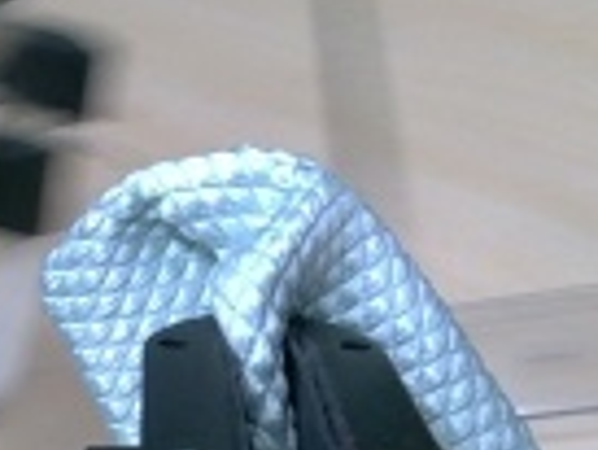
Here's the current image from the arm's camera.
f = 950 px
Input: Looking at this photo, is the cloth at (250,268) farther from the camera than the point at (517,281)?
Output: No.
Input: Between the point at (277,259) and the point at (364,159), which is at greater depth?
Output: point at (364,159)
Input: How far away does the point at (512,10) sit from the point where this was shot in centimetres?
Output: 43.6
